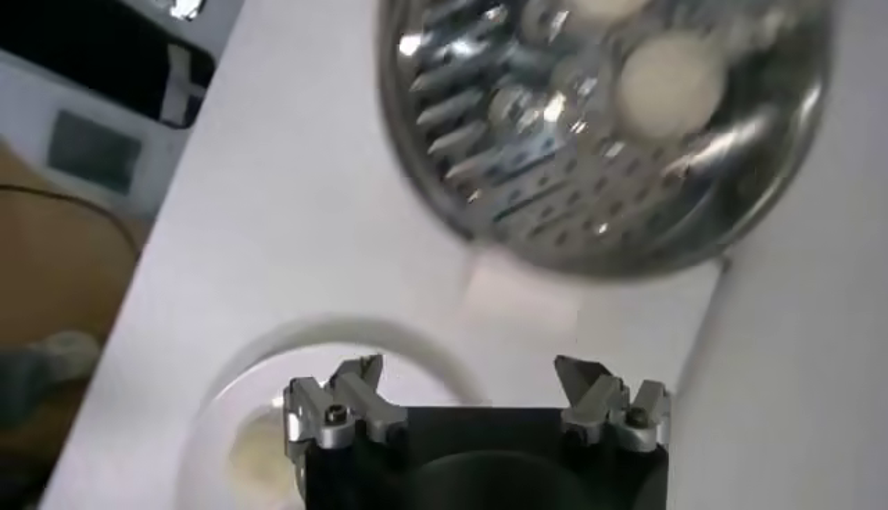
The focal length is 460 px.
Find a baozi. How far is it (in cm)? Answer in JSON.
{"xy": [670, 81], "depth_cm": 34.1}
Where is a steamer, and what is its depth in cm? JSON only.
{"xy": [557, 180], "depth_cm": 35.1}
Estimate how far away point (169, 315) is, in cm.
45.5
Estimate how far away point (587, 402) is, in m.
0.16
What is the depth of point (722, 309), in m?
0.53
